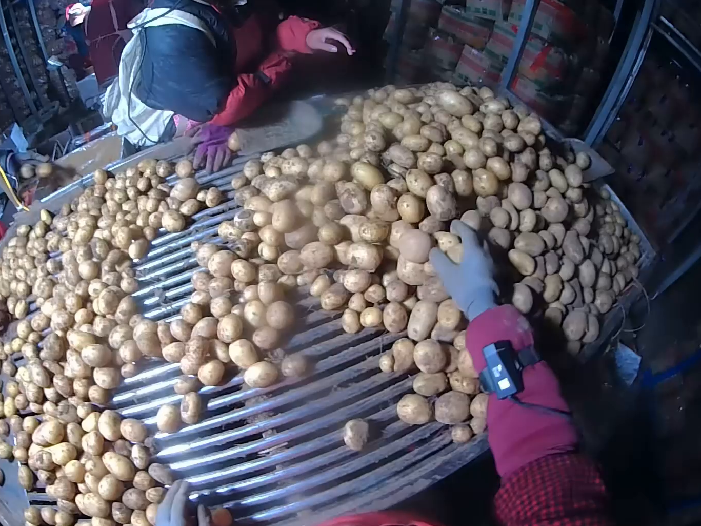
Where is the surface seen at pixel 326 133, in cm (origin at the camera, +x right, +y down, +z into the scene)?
(-6.0, -35.4, 81.3)

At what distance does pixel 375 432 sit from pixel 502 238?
0.407 metres

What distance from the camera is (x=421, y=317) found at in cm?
53.8

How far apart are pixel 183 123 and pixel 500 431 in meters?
0.959

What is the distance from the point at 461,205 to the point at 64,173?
1355 mm

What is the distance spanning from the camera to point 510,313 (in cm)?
37.0

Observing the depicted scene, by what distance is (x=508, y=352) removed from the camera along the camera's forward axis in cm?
35.2

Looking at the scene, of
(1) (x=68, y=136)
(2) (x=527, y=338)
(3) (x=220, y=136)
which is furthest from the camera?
(1) (x=68, y=136)

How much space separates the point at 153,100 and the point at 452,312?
0.826 meters

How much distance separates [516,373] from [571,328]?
0.288 m

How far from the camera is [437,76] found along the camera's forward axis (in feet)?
5.684

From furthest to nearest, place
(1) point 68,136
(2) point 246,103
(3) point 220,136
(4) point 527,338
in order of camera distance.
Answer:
(1) point 68,136 → (3) point 220,136 → (2) point 246,103 → (4) point 527,338

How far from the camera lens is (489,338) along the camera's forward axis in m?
0.379

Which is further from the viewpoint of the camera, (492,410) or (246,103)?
(246,103)

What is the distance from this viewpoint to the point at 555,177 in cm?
62.2

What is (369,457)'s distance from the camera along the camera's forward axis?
448mm

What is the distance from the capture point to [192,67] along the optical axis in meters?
0.530

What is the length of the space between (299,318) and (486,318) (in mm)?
321

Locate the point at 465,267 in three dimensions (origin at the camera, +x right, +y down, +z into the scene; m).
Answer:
(0.172, 0.007, 0.450)

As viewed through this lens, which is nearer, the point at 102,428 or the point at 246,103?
the point at 102,428

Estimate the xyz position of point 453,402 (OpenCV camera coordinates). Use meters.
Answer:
(0.175, 0.226, 0.464)

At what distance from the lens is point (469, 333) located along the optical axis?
40.8cm
